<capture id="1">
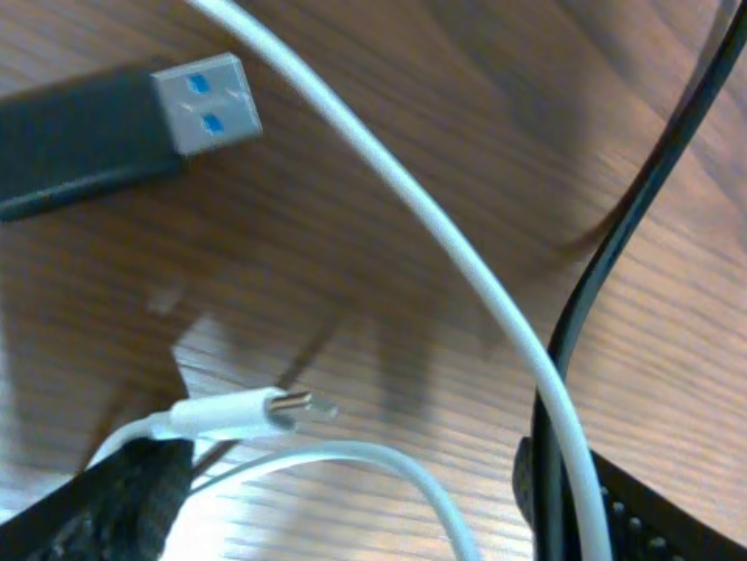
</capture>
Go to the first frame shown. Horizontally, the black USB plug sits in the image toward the left.
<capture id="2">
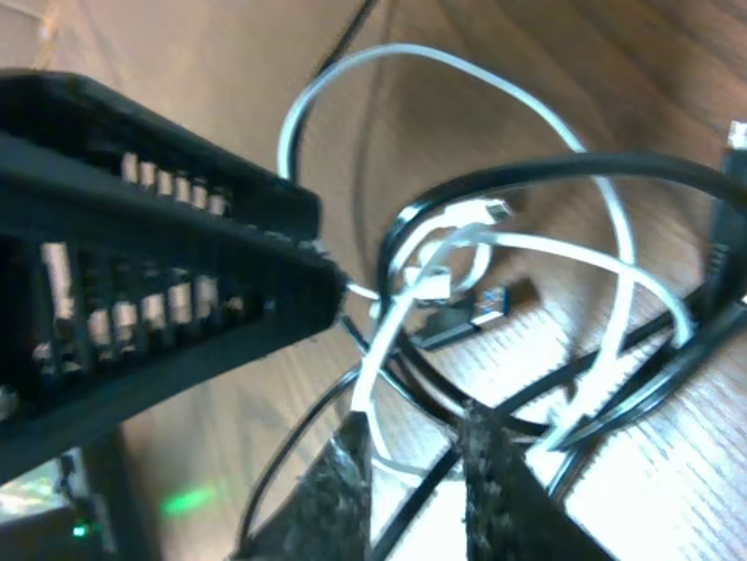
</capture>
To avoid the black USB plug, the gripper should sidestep left.
